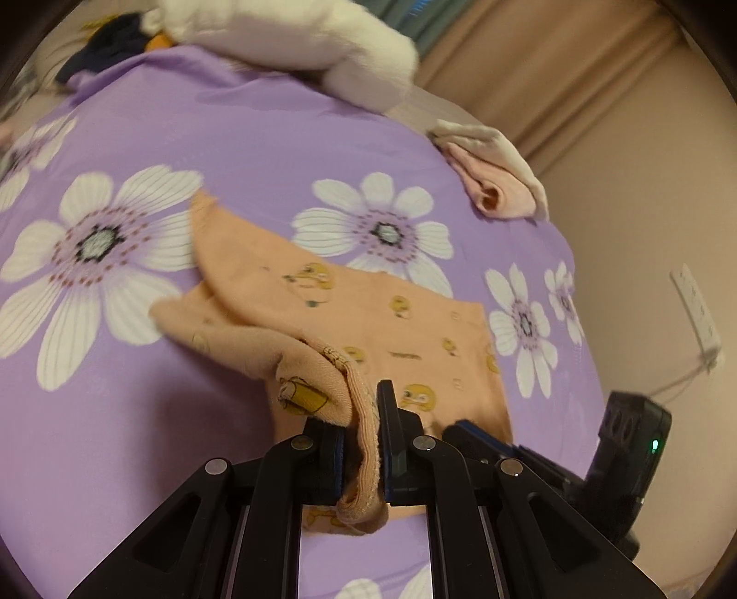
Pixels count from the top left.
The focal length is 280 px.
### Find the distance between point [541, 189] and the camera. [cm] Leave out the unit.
51.8

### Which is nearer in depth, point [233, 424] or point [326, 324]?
point [233, 424]

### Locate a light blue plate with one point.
Can't see any light blue plate

